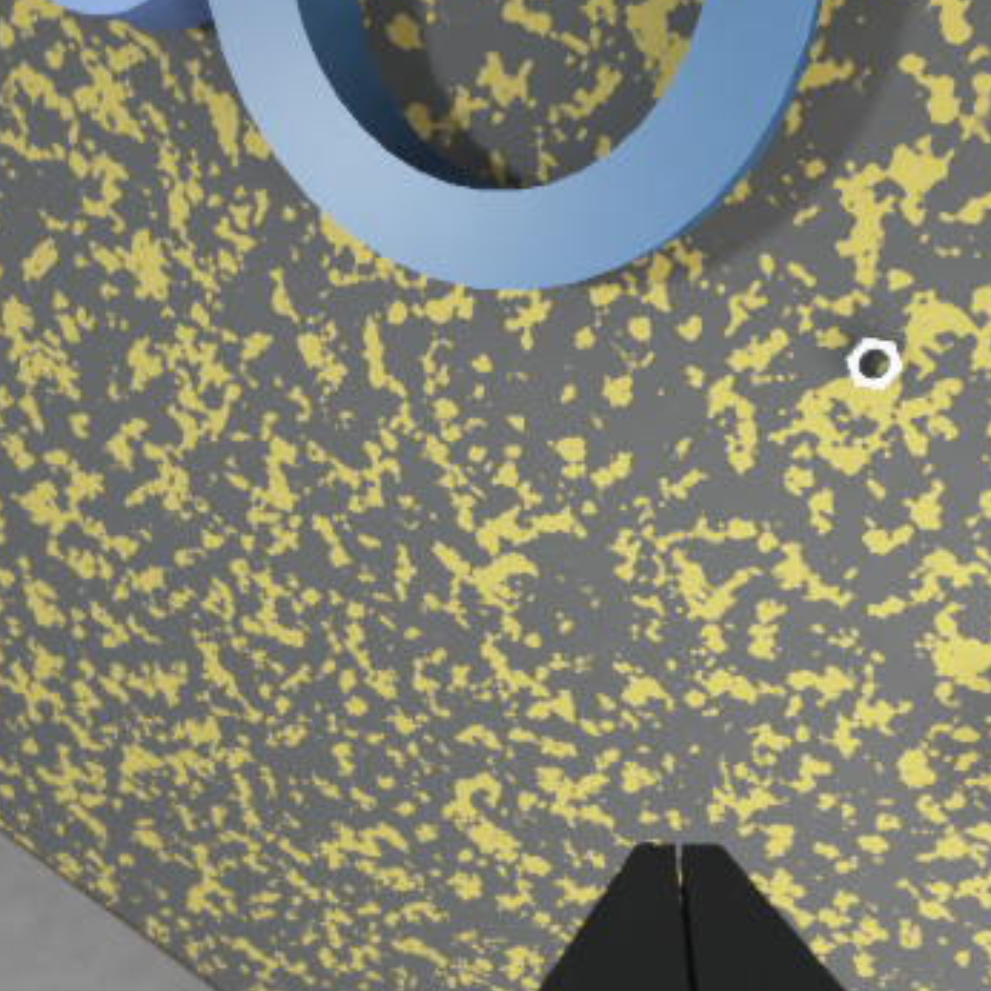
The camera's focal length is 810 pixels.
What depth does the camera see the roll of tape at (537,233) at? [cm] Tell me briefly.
From the lens, the roll of tape at (537,233) is about 15.2 cm away.
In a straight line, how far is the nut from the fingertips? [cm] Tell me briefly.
The straight-line distance between the gripper tips and the nut is 10.3 cm.
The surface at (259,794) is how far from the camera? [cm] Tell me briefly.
From the lens, the surface at (259,794) is about 26.1 cm away.
